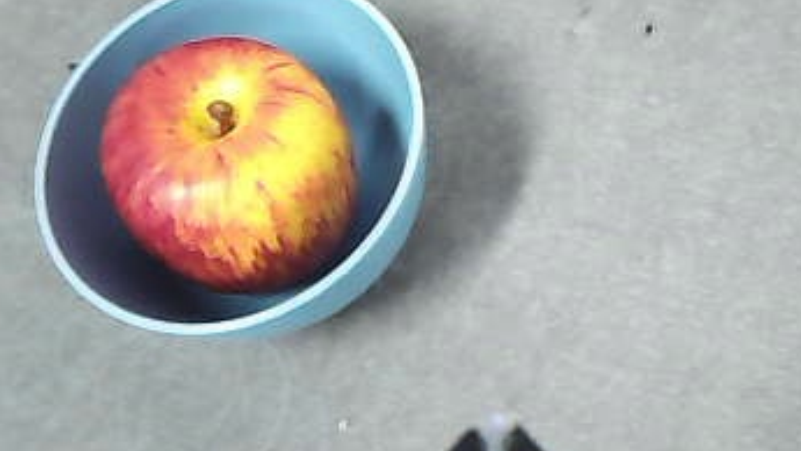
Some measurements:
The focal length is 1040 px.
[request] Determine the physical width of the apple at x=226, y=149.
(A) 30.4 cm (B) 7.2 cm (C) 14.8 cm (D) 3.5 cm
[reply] (B) 7.2 cm
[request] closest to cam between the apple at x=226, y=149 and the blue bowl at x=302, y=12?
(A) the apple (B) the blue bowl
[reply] (A) the apple
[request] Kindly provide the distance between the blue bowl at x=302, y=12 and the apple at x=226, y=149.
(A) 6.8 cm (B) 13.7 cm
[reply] (A) 6.8 cm
